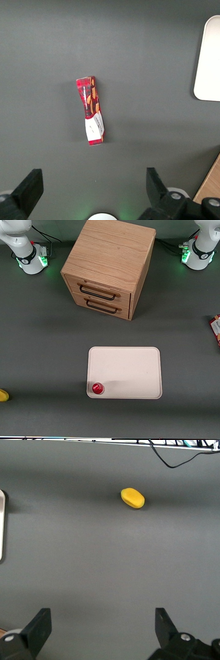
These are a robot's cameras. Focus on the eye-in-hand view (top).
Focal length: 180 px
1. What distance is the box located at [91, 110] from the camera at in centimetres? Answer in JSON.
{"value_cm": 54.7}
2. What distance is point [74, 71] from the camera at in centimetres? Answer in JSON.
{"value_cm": 61.0}
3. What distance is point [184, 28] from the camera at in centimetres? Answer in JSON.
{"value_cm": 57.7}
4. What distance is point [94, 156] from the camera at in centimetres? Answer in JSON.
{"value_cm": 67.0}
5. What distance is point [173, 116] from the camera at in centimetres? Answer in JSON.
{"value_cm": 63.4}
